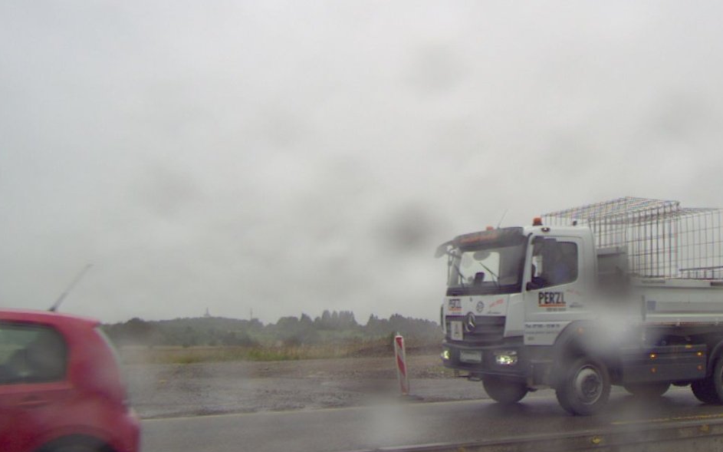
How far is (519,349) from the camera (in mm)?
11969

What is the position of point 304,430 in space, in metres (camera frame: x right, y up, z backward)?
(-0.44, -1.54, -5.88)

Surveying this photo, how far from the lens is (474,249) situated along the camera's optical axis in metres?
12.8

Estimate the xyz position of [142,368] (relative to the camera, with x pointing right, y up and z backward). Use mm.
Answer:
(-1548, -988, -5531)

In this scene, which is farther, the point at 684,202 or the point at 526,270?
the point at 684,202

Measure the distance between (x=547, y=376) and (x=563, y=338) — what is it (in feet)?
5.08

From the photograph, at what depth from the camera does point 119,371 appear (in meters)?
5.52

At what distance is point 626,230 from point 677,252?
48.9 inches

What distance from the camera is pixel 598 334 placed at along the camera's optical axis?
11439 millimetres

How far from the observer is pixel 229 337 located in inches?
233

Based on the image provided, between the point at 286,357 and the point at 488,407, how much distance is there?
6.78 meters

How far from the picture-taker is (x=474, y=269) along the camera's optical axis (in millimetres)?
12535

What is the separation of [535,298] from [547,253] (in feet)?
2.30

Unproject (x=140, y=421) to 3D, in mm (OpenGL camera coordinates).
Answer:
(-1539, -1326, -5406)

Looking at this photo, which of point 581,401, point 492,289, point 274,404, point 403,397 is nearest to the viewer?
point 274,404

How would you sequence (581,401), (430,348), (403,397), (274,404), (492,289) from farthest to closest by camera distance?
(430,348) > (403,397) > (492,289) > (581,401) > (274,404)

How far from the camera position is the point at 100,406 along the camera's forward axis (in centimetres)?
531

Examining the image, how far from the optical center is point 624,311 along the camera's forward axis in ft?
38.2

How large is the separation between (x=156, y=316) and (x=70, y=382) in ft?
2.38

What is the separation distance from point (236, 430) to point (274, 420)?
29 centimetres

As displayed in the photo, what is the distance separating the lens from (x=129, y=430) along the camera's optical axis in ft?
17.6

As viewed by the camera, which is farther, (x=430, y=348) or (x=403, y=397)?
(x=430, y=348)
